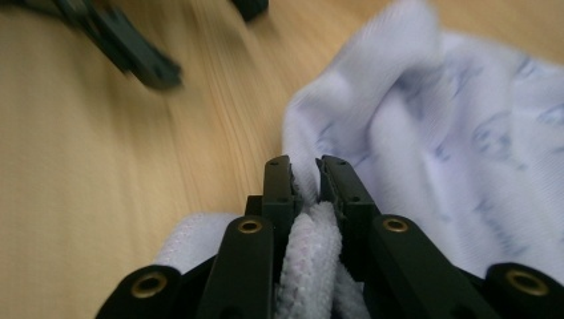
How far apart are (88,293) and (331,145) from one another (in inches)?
4.52

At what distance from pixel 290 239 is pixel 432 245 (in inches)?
1.31

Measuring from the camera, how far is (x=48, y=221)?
0.405 feet

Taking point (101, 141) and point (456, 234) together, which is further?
point (101, 141)

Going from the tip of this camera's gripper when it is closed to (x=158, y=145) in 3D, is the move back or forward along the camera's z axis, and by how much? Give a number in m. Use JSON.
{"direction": "forward", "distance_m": 0.030}

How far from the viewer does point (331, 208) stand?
0.086m

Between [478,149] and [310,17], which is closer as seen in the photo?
[478,149]

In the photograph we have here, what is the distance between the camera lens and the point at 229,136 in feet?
0.478

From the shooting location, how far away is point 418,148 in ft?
0.408

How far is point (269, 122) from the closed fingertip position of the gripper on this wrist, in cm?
4.9

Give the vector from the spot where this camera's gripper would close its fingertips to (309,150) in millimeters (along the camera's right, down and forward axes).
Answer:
(3, -12, 5)

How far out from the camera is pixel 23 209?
0.125 m

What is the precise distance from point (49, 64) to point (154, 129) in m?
0.079

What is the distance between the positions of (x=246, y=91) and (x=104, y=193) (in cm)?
8.6

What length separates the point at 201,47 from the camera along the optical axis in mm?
174

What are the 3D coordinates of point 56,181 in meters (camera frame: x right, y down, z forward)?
(-0.103, 0.010, 0.132)

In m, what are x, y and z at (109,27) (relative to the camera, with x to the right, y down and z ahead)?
(-0.074, -0.057, 0.123)

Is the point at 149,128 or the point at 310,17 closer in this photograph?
the point at 149,128

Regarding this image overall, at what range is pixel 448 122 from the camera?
0.133 metres

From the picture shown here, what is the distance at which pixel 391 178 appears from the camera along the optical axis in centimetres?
11.2

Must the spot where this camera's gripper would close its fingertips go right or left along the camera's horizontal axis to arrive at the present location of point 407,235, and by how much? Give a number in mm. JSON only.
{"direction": "right", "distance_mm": 20}

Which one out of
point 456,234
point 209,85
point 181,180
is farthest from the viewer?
point 209,85

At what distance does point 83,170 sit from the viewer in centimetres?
13.5

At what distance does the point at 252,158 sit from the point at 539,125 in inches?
5.51

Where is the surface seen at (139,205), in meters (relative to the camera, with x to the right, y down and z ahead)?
(-0.063, 0.020, 0.128)

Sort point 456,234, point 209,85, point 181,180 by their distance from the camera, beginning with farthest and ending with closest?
1. point 209,85
2. point 181,180
3. point 456,234

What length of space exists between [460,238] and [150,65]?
0.150 meters
